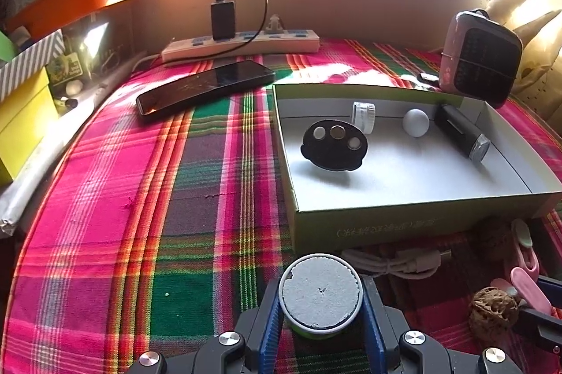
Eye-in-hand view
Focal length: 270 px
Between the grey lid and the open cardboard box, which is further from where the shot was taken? The open cardboard box.
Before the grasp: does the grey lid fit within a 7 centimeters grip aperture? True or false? True.
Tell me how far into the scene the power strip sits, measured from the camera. 36.4 centimeters.
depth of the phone 25.3 centimeters.
